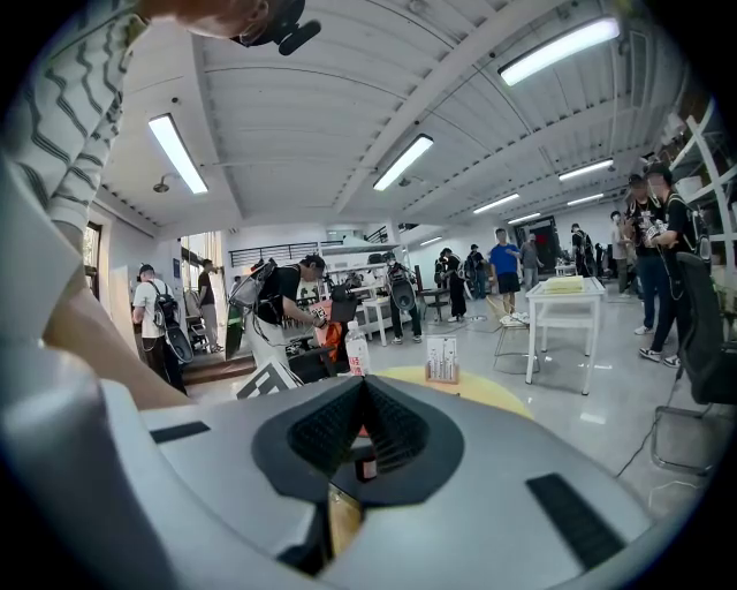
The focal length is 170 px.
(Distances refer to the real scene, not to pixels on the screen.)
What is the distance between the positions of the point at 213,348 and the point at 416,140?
4783 mm

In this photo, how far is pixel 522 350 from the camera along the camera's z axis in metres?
1.623

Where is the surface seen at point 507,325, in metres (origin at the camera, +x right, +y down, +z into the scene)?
(1.311, 0.315, 1.370)

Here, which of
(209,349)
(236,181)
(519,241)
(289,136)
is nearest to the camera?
(289,136)

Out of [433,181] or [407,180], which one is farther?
[433,181]

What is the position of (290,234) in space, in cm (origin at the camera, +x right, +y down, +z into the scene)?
(-211.9, -158.5, 443.3)

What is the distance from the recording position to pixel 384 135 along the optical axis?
1.705m

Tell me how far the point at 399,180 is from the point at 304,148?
6.039 ft

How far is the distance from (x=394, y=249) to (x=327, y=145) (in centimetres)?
256.4

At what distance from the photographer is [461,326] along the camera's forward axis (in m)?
2.991

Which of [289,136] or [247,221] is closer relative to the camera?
[289,136]

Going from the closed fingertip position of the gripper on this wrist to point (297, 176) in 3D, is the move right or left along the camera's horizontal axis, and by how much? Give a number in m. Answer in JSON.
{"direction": "left", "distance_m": 1.092}

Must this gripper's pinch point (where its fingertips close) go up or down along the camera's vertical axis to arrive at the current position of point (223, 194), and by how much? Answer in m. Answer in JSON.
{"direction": "up", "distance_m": 1.608}

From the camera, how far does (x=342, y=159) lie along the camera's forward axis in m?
2.156

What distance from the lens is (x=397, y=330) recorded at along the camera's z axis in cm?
275.7

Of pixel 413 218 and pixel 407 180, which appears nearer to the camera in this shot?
pixel 407 180

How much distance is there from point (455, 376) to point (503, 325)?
141.1 centimetres

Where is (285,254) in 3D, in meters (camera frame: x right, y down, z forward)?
(-2.270, -1.043, 4.453)

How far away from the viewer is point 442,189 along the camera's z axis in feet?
10.770

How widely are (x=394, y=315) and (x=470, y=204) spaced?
158.44 inches

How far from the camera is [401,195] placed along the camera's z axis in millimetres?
3539

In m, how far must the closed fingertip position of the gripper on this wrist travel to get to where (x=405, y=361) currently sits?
2.273

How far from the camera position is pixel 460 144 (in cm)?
197.8

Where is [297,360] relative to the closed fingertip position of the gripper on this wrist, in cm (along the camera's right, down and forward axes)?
(-63.9, 57.3, 137.5)

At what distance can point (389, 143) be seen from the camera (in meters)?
1.726

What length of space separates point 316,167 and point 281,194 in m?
0.888

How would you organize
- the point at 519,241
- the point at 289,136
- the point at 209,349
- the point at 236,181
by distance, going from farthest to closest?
the point at 519,241
the point at 209,349
the point at 236,181
the point at 289,136
